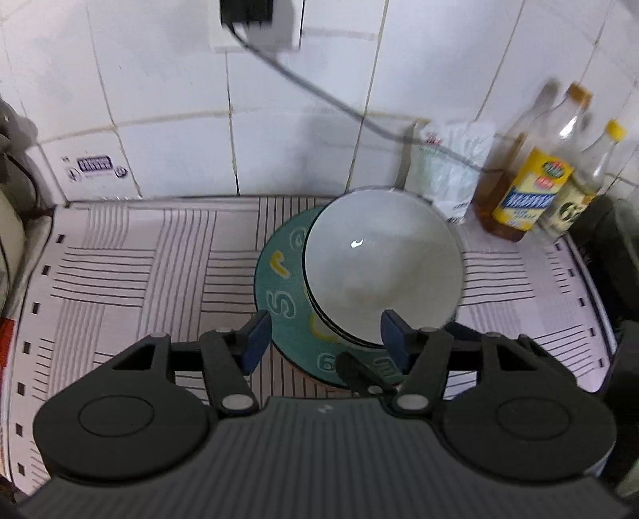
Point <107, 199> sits 36.4 cm from the camera.
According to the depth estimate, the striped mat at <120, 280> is 29.9 cm from the camera.
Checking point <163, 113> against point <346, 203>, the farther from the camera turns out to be point <163, 113>.
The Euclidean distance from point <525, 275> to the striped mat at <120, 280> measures 55.5 cm.
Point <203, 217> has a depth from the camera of 36.6 cm.
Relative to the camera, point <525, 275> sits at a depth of 37.2 cm.
